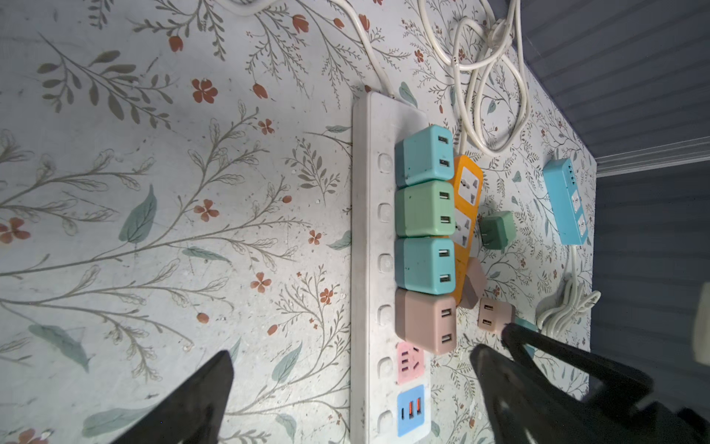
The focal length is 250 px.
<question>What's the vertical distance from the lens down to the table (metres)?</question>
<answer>It's 0.201 metres up.</answer>
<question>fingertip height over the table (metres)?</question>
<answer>The tips are 0.119 metres up.</answer>
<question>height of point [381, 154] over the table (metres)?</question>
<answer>It's 0.031 metres up.</answer>
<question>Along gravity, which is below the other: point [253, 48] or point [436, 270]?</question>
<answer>Point [253, 48] is lower.</answer>
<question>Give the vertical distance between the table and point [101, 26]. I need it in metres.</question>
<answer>Its height is 0.000 metres.</answer>
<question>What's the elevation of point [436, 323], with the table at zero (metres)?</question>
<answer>It's 0.074 metres up.</answer>
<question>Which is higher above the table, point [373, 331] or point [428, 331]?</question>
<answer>Point [428, 331] is higher.</answer>
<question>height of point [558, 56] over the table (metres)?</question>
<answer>It's 0.025 metres up.</answer>
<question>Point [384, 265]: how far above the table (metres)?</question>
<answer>Its height is 0.032 metres.</answer>
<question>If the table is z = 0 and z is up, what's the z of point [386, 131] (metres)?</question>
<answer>It's 0.031 metres up.</answer>
